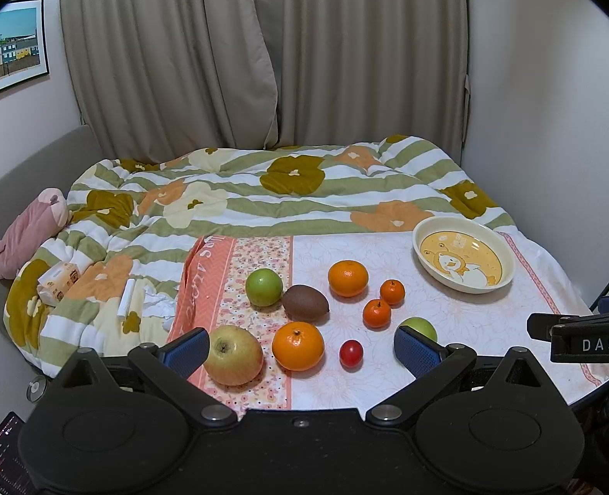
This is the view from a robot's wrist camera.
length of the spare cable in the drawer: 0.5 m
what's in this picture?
A black two-fingered gripper is in front of a bed with a striped floral quilt, a cloth with assorted fruit on it, and a white and yellow dish.
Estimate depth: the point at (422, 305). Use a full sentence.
From where the picture was taken, the point at (422, 305) is about 39.7 centimeters away.
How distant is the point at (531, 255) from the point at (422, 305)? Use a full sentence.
As the crow flies, the point at (422, 305) to the point at (531, 255) is 31.3 centimeters.
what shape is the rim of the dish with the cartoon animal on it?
round
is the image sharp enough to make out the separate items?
Yes, it's reasonably sharp and evenly lit.
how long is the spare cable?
The spare cable is 0.5 m long.
